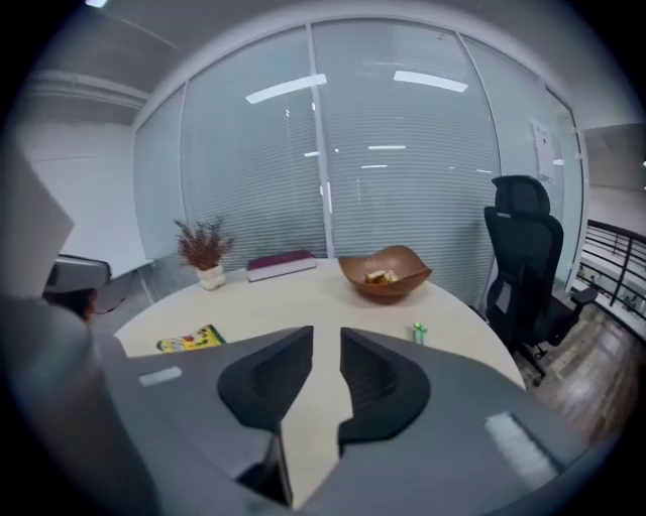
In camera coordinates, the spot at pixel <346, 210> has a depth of 0.759 metres.
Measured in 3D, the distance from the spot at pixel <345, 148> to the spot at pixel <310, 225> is 0.438 metres.
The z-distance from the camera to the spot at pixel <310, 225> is 0.817 metres.
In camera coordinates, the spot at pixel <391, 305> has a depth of 0.329 metres.
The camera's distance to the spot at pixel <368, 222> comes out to 0.759 metres.
